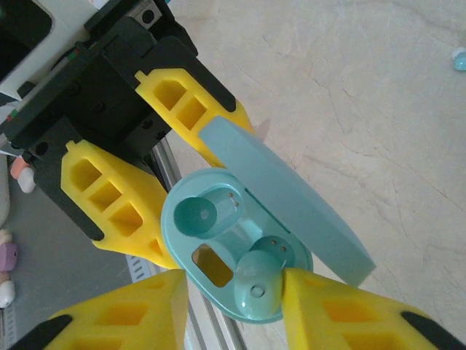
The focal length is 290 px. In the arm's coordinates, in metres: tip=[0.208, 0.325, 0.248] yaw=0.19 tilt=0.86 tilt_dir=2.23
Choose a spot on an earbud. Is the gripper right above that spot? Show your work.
Earbud: at (258, 281)
Spot straight below the gripper: (234, 284)
Gap right in the image ≈ 0.011 m
Gap up in the image ≈ 0.001 m
Image right, in the arm's axes = (cos(yaw), sin(yaw)) = (cos(0.19), sin(0.19)) = (0.982, 0.189)
Image up, in the arm's axes = (-sin(yaw), cos(yaw)) = (-0.189, 0.982)
Move = gap right × image right + gap up × image up = 0.011 × (0.982, 0.189) + 0.001 × (-0.189, 0.982) = (0.011, 0.003) m
New position = tip + move = (0.208, 0.325) + (0.011, 0.003) = (0.219, 0.328) m
Length of the move = √(0.011² + 0.003²) = 0.011 m
Lined up (within 0.02 m)? 0.011 < 0.02, so yes
